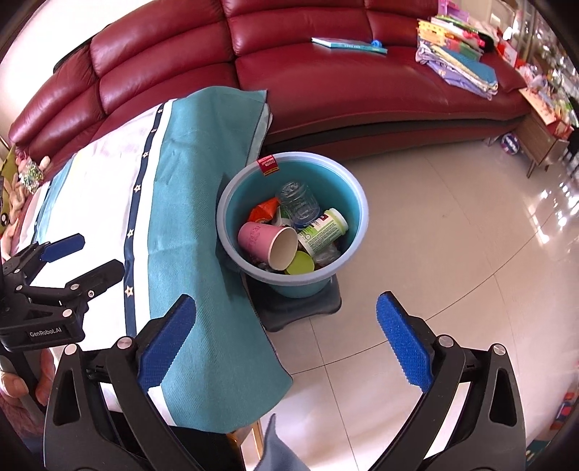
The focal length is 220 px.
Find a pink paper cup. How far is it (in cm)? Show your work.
Position in the image: (260, 241)
Endpoints: (238, 242), (296, 251)
Apparent size = sqrt((296 - 238)^2 + (251 - 242)^2) = 59 px
Physical size ≈ 9.9 cm
Distance from the camera = focal length * physical size / apparent size = 220 * 9.9 / 59 = 36.9 cm
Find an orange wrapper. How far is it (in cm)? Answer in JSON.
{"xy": [264, 210], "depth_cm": 43.0}
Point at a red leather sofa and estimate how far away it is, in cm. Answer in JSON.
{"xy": [325, 83], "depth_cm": 52.8}
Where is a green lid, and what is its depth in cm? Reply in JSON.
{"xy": [300, 262], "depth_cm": 38.2}
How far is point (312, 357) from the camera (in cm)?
59.6
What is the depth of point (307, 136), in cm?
60.9
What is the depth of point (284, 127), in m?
0.539
